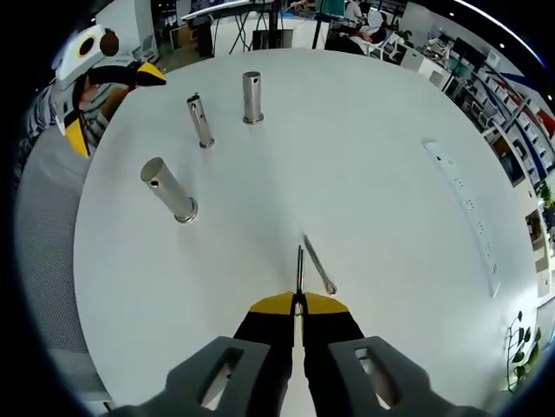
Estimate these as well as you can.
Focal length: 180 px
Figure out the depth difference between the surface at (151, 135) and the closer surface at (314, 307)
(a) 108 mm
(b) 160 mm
(a) 108 mm
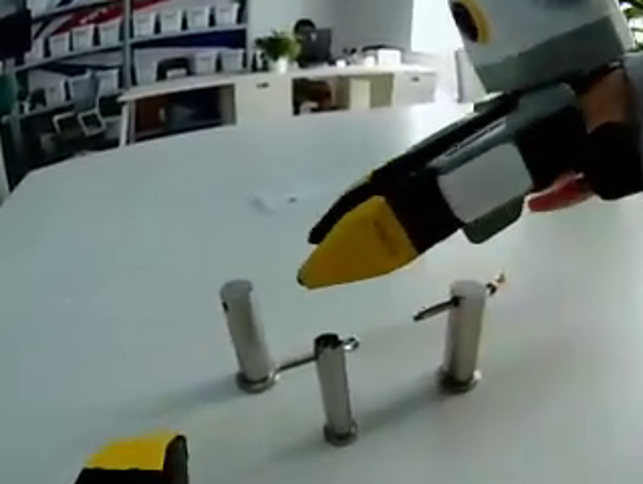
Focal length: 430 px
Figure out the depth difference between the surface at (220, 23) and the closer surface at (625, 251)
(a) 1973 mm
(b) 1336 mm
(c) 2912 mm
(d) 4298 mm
(d) 4298 mm
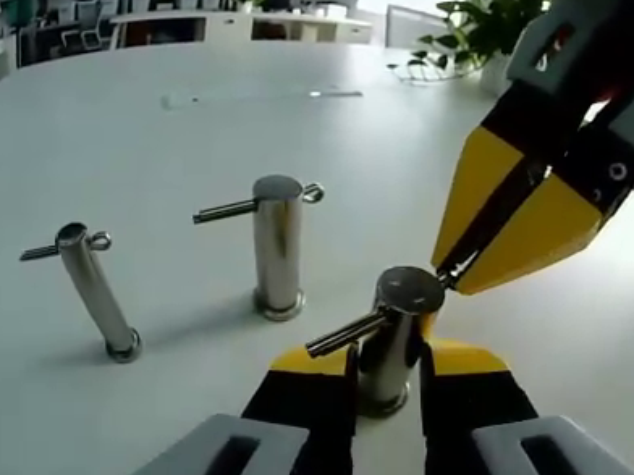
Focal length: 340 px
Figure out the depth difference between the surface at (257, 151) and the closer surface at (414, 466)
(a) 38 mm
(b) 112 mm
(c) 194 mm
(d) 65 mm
(c) 194 mm
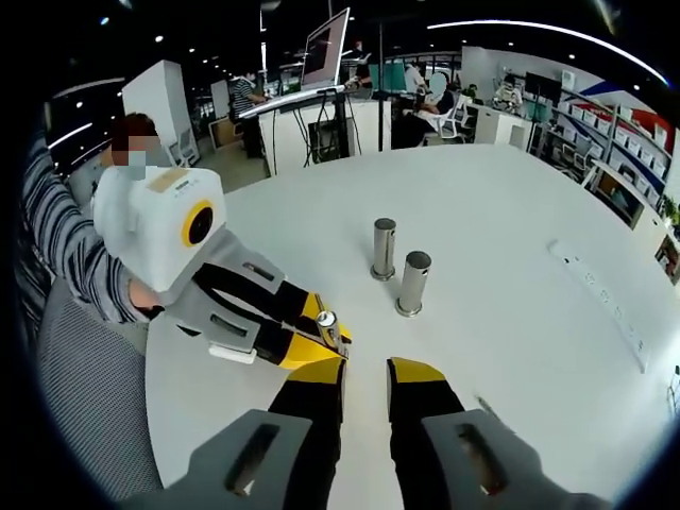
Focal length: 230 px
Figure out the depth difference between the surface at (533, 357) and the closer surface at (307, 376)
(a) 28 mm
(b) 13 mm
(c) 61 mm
(c) 61 mm
